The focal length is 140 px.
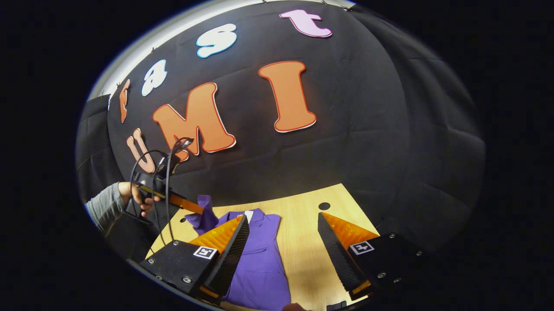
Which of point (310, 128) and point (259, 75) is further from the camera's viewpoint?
point (310, 128)

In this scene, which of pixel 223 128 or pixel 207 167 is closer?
pixel 223 128

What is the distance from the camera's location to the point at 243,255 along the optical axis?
361mm

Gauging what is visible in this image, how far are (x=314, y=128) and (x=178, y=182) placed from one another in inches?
29.10

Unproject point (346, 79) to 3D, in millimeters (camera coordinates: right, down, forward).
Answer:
(263, -351, 399)

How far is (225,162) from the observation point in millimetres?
548

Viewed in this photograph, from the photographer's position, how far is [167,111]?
0.40 metres

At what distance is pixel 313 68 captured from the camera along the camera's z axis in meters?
0.38

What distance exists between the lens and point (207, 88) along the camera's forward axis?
15.30 inches

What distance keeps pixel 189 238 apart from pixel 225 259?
67.8 cm

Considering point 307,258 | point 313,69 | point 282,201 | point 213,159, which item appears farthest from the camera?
point 282,201

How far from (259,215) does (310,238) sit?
27.1cm

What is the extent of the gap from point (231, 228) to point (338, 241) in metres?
0.10

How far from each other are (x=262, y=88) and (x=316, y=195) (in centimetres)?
58.8

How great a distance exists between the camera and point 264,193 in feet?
2.23

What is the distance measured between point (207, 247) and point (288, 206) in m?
0.59

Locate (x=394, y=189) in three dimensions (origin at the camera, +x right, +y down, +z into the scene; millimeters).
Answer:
(729, 215, 618)

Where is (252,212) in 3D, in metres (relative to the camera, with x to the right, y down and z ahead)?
(-0.122, 0.291, 0.615)

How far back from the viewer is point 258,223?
539 mm

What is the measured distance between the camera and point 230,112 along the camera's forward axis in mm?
443

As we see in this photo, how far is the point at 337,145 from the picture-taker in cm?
54.6

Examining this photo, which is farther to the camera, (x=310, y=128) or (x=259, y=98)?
(x=310, y=128)

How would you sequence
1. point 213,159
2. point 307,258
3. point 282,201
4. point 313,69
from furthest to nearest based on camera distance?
point 282,201
point 213,159
point 313,69
point 307,258
